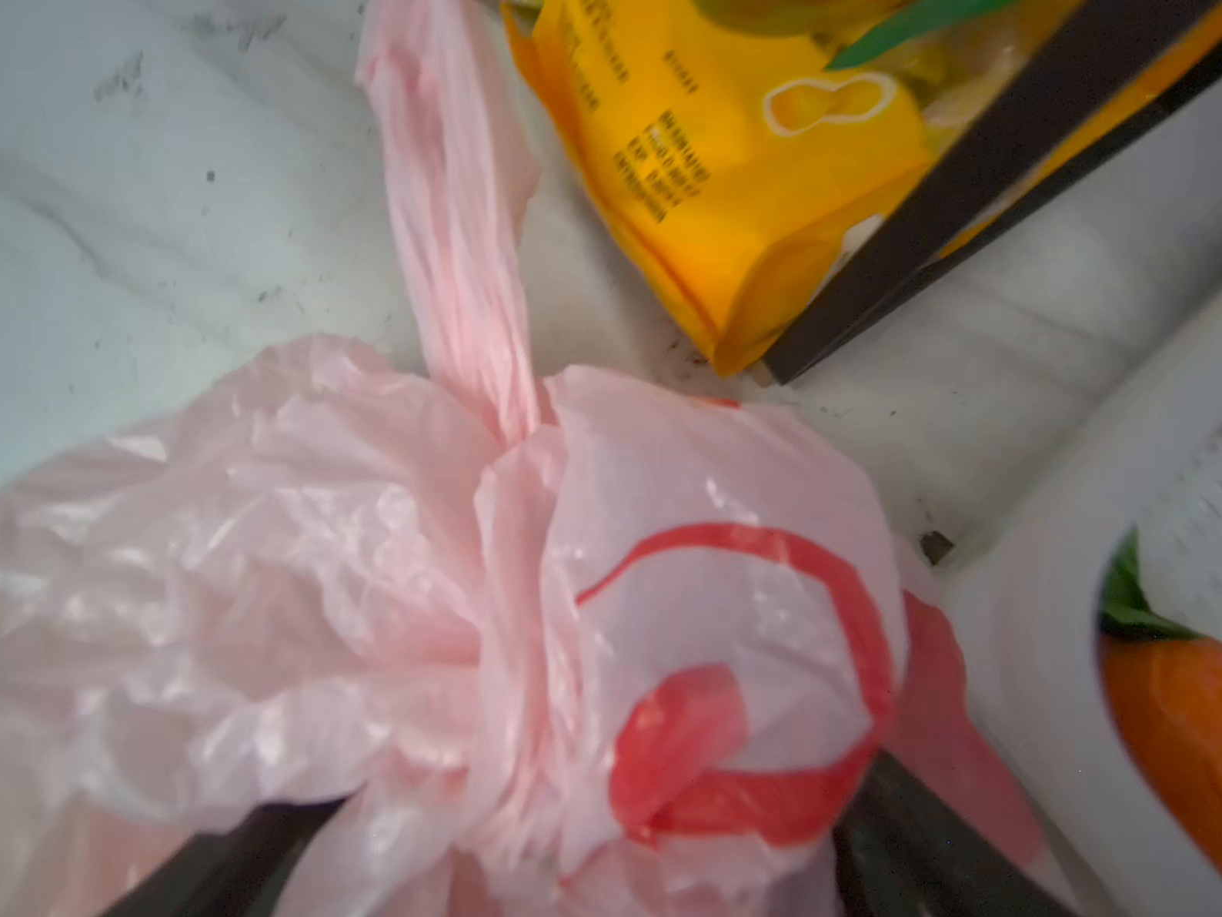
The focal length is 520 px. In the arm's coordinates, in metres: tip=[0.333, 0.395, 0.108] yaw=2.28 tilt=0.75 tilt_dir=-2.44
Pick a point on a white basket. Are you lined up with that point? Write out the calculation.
White basket: pixel (1021, 579)
Going straight down, the gripper lands at: (567, 679)
Error right in the picture ≈ 0.074 m
Error up in the picture ≈ 0.026 m
Picture right, in the arm's axes = (cos(yaw), sin(yaw)) = (cos(2.28), sin(2.28)) = (-0.651, 0.759)
Picture up, in the arm's axes = (-sin(yaw), cos(yaw)) = (-0.759, -0.651)
Move = error right × picture right + error up × picture up = 0.074 × (-0.651, 0.759) + 0.026 × (-0.759, -0.651) = (-0.068, 0.039) m
Target = tip + move = (0.333, 0.395) + (-0.068, 0.039) = (0.265, 0.434) m
Distance to move = √((-0.068)² + 0.039²) = 0.078 m
Lined up (within 0.02 m)? 0.078 ≥ 0.02, so no
